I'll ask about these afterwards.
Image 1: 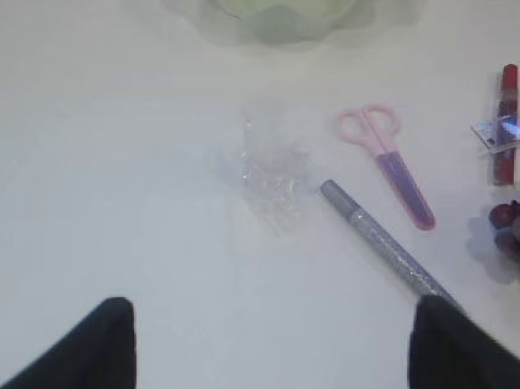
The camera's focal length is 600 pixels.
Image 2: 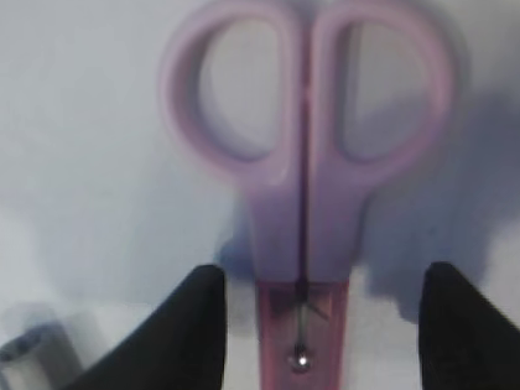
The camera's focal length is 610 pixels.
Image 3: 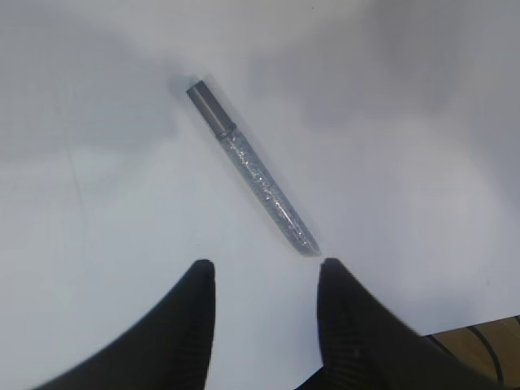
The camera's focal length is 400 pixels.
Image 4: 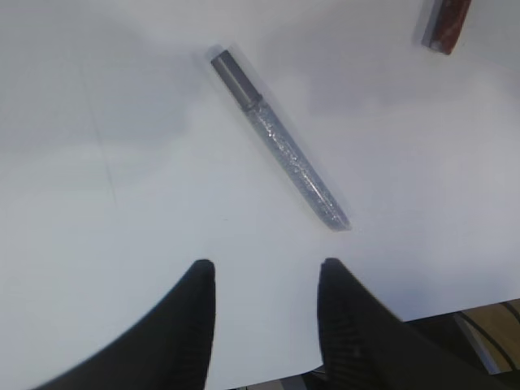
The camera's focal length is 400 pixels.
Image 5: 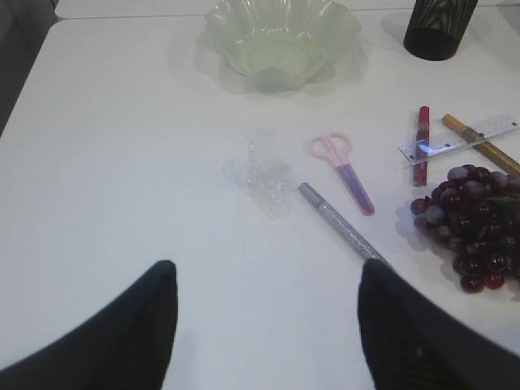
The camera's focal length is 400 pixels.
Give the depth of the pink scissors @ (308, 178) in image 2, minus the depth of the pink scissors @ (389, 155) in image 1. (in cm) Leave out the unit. -34.3
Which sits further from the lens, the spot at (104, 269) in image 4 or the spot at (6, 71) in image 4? spot at (104, 269) in image 4
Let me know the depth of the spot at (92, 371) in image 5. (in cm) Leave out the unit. 6.6
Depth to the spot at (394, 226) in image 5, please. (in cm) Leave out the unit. 41.5
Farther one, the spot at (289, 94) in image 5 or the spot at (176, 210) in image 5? spot at (289, 94) in image 5
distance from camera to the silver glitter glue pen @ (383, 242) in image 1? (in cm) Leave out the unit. 40.4
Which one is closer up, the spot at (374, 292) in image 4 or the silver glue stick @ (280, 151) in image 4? silver glue stick @ (280, 151) in image 4
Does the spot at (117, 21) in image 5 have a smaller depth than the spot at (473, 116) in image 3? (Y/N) N
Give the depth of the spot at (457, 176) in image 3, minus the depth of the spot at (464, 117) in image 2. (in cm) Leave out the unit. 16.9
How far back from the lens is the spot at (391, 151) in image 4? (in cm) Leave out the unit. 25.4
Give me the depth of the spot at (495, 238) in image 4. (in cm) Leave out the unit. 28.5
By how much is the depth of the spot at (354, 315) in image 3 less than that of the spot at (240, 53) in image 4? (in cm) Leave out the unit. 13.7
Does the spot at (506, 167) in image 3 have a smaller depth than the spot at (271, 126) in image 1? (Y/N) Y
